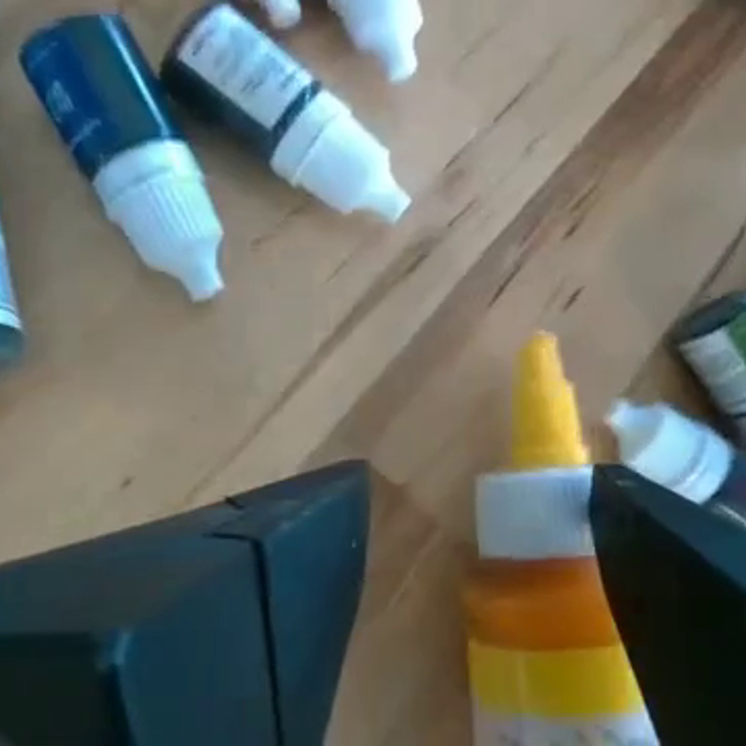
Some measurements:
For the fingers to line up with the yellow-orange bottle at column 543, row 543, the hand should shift 1.0 centimeters to the right.
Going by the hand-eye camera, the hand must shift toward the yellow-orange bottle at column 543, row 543 down.
